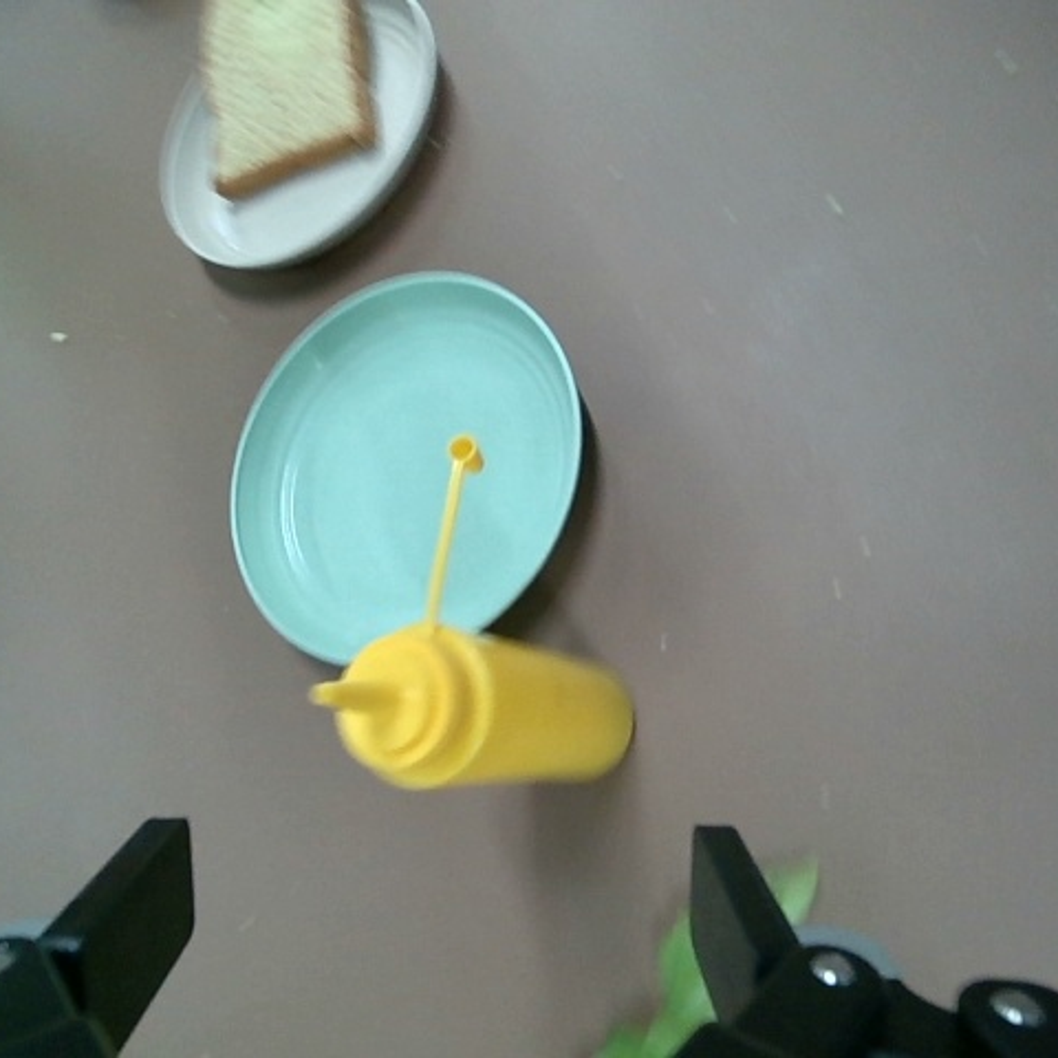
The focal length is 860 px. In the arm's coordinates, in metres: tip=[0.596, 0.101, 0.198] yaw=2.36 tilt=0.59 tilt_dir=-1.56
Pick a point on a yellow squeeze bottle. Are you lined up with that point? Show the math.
Yellow squeeze bottle: at (439, 706)
Spot straight below the gripper: (693, 805)
Error right in the image ≈ -0.031 m
Error up in the image ≈ 0.031 m
Image right, in the arm's axes = (cos(yaw), sin(yaw)) = (cos(2.36), sin(2.36)) = (-0.710, 0.704)
Image up, in the arm's axes = (-sin(yaw), cos(yaw)) = (-0.704, -0.710)
Move = error right * image right + error up * image up = -0.031 * (-0.710, 0.704) + 0.031 * (-0.704, -0.710) = (0.000, -0.044) m
Goal = tip + move = (0.596, 0.101) + (0.000, -0.044) = (0.596, 0.057) m
Distance to move = sqrt(0.000^2 + (-0.044)^2) = 0.044 m
Lined up (within 0.02 m)? 0.044 >= 0.02, so no
